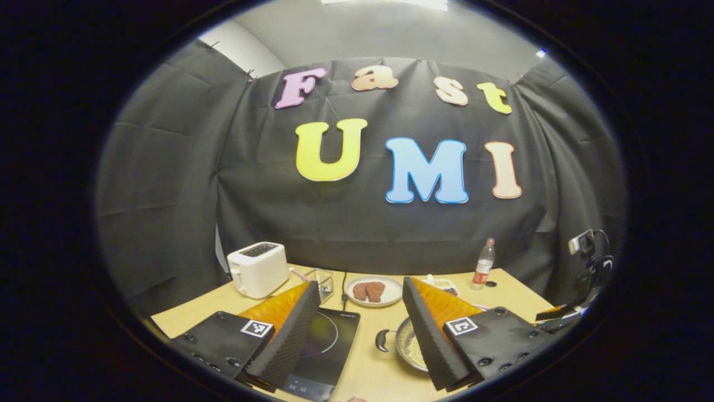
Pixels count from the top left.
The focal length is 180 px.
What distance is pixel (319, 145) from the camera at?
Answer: 30.9 inches
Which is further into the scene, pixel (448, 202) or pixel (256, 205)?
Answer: Pixel (256, 205)
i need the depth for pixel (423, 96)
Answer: 28.4 inches
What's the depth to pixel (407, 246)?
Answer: 29.1 inches
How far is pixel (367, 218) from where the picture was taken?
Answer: 30.3 inches
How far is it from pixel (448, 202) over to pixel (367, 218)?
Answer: 14.5 inches
